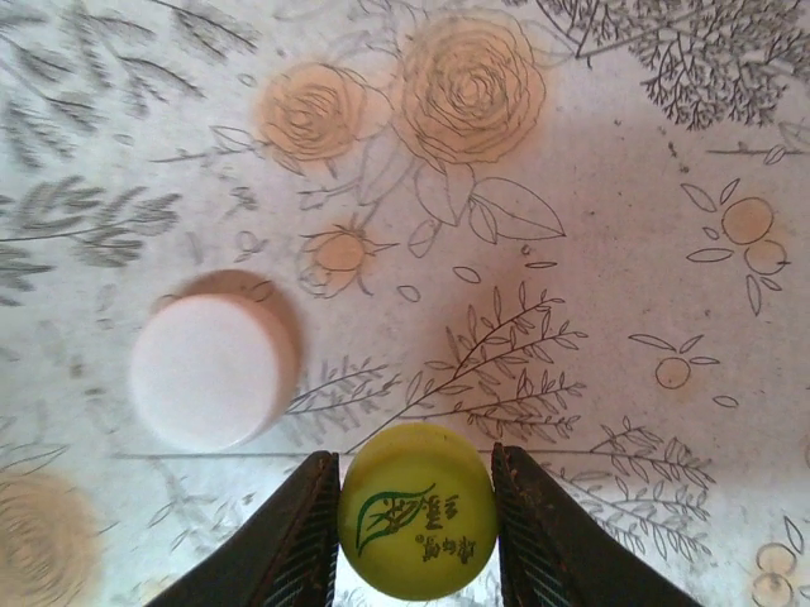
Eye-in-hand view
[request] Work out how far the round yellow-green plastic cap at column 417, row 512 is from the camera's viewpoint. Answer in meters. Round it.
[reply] About 0.08 meters from the camera.
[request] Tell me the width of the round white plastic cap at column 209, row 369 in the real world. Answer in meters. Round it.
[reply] My estimate is 0.04 meters.
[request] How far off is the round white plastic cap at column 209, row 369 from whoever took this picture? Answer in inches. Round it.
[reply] 5 inches or so.
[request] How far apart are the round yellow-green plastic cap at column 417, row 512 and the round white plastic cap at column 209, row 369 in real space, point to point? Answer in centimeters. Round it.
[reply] ~7 centimeters
